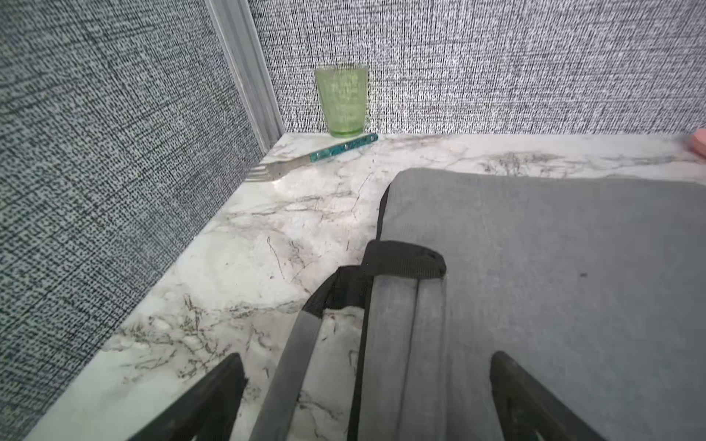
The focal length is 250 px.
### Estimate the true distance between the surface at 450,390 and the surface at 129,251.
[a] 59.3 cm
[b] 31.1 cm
[b]

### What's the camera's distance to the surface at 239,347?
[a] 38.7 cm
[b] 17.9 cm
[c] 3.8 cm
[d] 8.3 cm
[b]

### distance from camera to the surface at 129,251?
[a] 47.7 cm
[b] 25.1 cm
[b]

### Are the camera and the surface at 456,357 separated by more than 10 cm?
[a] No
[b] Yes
[b]

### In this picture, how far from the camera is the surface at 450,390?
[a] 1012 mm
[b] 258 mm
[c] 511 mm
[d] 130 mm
[d]

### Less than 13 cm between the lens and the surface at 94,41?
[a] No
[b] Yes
[a]

